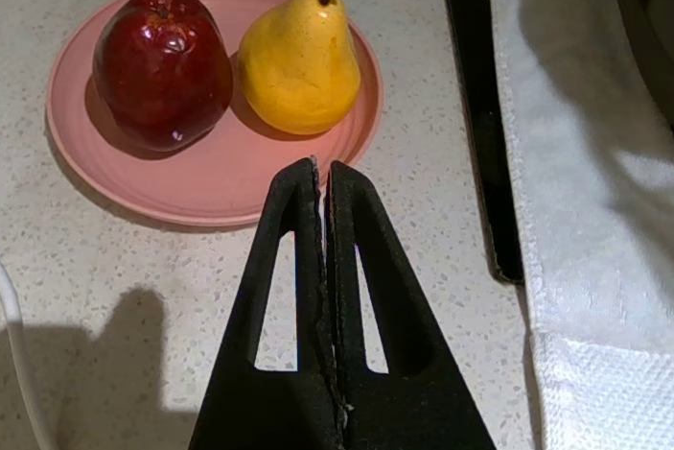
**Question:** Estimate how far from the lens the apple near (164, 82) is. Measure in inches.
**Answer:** The camera is 12.2 inches from the apple near (164, 82).

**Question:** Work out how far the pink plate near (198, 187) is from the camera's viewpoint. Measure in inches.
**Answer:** The camera is 14.0 inches from the pink plate near (198, 187).

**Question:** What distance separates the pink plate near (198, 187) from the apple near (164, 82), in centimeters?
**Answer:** Straight line: 6.9 centimeters.

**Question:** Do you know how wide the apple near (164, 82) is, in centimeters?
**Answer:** 6.8 centimeters or so.

